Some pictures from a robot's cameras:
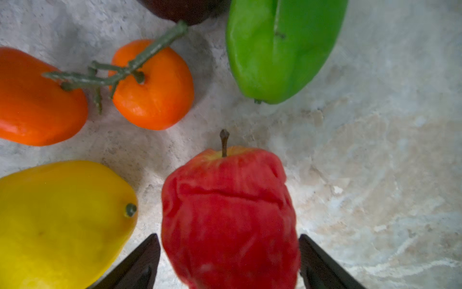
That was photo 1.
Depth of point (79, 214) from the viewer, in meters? 0.074 metres
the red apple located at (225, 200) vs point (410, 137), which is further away point (410, 137)
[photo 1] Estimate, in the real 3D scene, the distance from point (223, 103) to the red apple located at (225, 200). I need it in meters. 0.067 metres
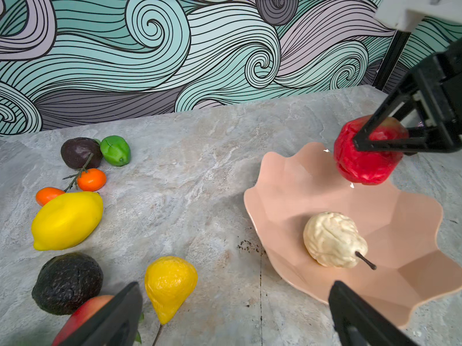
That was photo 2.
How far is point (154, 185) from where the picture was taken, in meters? 0.364 metres
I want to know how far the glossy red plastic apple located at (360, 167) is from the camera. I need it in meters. 0.209 metres
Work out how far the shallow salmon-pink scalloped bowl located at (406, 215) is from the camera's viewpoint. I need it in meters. 0.260 metres
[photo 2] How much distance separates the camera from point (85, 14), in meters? 0.422 metres
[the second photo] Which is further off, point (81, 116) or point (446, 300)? point (81, 116)
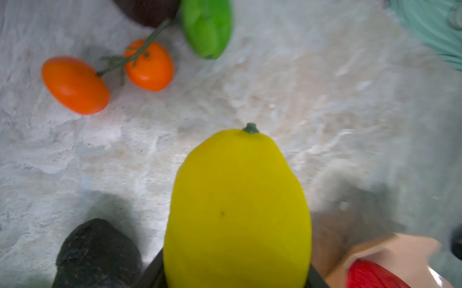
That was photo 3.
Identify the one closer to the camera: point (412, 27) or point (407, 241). point (407, 241)
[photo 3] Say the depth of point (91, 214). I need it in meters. 0.159 metres
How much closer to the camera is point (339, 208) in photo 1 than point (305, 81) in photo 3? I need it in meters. 0.096 metres
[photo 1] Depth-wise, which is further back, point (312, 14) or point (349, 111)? point (349, 111)
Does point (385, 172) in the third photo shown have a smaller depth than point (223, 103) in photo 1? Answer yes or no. no
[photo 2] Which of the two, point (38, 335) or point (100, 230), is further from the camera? point (100, 230)
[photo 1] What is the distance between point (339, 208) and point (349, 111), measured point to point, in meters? 0.070 metres
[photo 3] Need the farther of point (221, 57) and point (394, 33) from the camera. point (394, 33)
